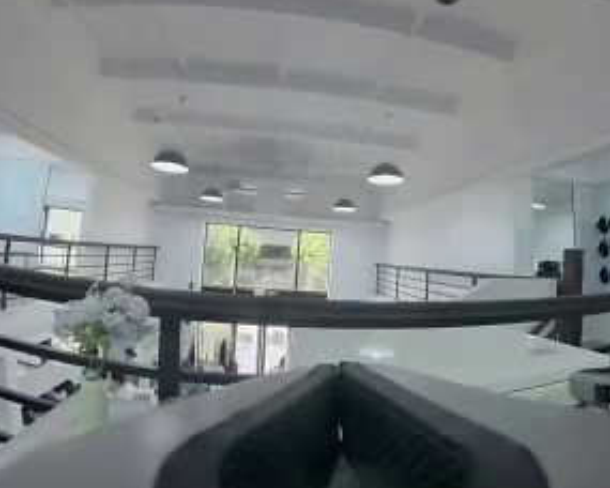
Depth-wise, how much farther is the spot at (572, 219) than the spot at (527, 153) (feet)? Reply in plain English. Depth difference is 2.5 ft.
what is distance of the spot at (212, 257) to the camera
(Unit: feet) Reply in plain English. Depth: 20.8 ft.
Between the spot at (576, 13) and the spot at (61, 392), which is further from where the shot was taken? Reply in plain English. I think the spot at (61, 392).
